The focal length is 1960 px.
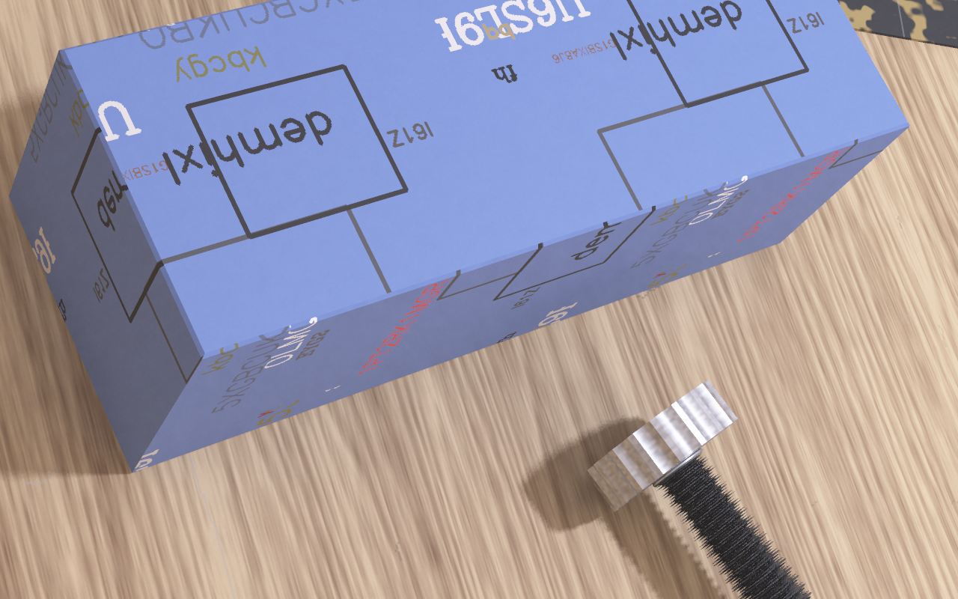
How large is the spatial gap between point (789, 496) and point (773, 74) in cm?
11.3

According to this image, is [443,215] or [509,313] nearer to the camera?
[443,215]

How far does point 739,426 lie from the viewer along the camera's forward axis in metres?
0.520

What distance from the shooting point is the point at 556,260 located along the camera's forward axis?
0.454m

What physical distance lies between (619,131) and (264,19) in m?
0.087

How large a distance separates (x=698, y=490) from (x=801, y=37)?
11.7cm

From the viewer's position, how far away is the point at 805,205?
522 millimetres

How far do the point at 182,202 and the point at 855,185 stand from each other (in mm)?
237

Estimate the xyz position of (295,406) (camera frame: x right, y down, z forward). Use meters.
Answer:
(-0.044, 0.025, 0.465)

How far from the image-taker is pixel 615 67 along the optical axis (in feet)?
1.529

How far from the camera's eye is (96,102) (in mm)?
411

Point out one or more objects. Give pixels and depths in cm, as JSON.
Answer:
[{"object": "box", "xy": [413, 184], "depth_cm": 43.1}]

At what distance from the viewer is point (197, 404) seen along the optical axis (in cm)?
42.5

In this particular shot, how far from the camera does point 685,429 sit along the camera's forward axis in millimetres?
468

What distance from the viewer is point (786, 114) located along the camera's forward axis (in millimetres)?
480

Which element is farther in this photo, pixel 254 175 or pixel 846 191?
pixel 846 191

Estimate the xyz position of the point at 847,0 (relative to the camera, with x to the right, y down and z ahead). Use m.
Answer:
(0.113, -0.092, 0.600)

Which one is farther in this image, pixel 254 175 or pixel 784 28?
pixel 784 28
